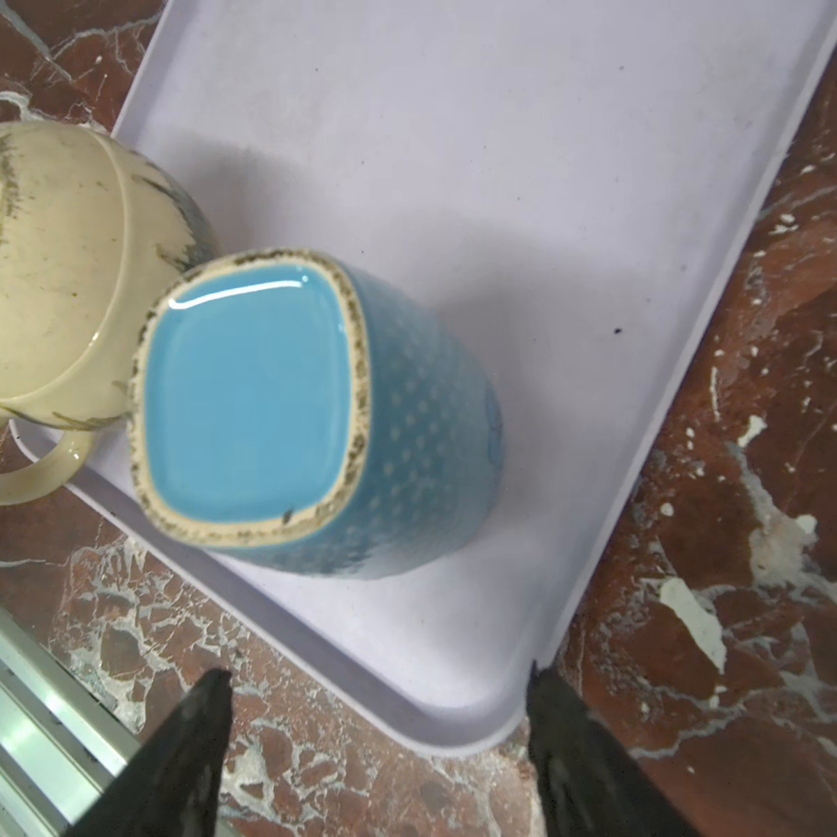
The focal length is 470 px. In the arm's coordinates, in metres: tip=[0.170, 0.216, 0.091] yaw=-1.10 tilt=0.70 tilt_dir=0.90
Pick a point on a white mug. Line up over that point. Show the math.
White mug: pixel (49, 231)
Spot straight below the gripper: (442, 608)
Error right in the picture ≈ -0.093 m
Error up in the picture ≈ 0.106 m
Picture right, in the arm's axes = (cos(yaw), sin(yaw)) = (cos(-1.10), sin(-1.10)) = (0.454, -0.891)
Picture up, in the arm's axes = (-sin(yaw), cos(yaw)) = (0.891, 0.454)
Move = error right * picture right + error up * picture up = -0.093 * (0.454, -0.891) + 0.106 * (0.891, 0.454) = (0.052, 0.131) m
New position = tip + move = (0.170, 0.216) + (0.052, 0.131) = (0.222, 0.347) m
Length of the move = sqrt(0.052^2 + 0.131^2) = 0.141 m
Lined up already (within 0.02 m)? 0.141 >= 0.02, so no
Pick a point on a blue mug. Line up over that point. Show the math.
Blue mug: pixel (319, 423)
Spot straight below the gripper: (442, 608)
Error right in the picture ≈ 0.000 m
Error up in the picture ≈ 0.047 m
Picture right, in the arm's axes = (cos(yaw), sin(yaw)) = (cos(-1.10), sin(-1.10)) = (0.454, -0.891)
Picture up, in the arm's axes = (-sin(yaw), cos(yaw)) = (0.891, 0.454)
Move = error right * picture right + error up * picture up = 0.000 * (0.454, -0.891) + 0.047 * (0.891, 0.454) = (0.042, 0.021) m
New position = tip + move = (0.170, 0.216) + (0.042, 0.021) = (0.212, 0.237) m
Length of the move = sqrt(0.042^2 + 0.021^2) = 0.047 m
Lined up already (within 0.02 m)? 0.047 >= 0.02, so no
